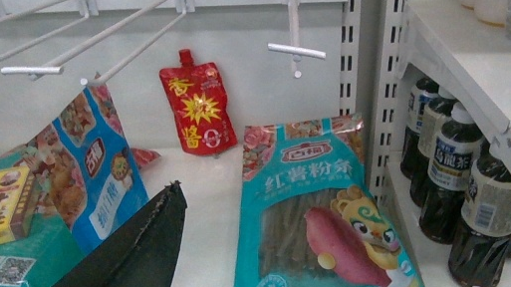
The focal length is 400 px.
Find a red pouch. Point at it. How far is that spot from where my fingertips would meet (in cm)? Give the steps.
Where the fingertips would meet: at (344, 201), depth ≈ 10.0 cm
Red pouch: at (194, 89), depth ≈ 62.7 cm
Forward = object depth − fingertip depth = 62.7 − 10.0 = 52.7 cm
Right of the fingertips ≈ -18.8 cm
Down from the fingertips ≈ -5.7 cm
Distance = √(forward² + right² + down²) = √(52.7² + (-18.8)² + (-5.7)²) = 56.2 cm
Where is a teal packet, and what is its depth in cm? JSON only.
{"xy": [325, 270], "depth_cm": 41.5}
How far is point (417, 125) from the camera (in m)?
0.630
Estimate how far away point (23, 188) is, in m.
0.479
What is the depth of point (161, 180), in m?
0.613
